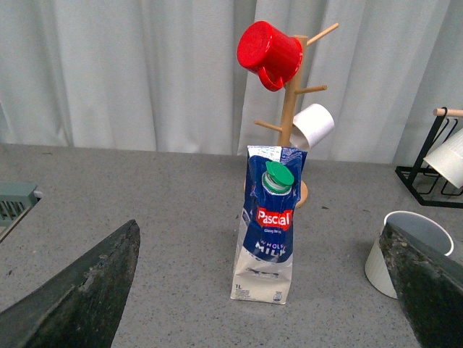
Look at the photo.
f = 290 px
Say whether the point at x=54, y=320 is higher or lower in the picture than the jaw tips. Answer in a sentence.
In the picture, the point at x=54, y=320 appears lower than the jaw tips.

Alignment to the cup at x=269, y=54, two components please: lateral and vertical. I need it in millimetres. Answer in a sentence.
Aligning the claw with the cup at x=269, y=54 in the end effector's frame takes 41 mm to the right and 19 mm up.

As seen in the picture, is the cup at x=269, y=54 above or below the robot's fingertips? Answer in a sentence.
The cup at x=269, y=54 appears above the robot's fingertips in the picture.

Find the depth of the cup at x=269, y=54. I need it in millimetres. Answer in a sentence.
Measured from the camera, the cup at x=269, y=54 is 384 mm away.

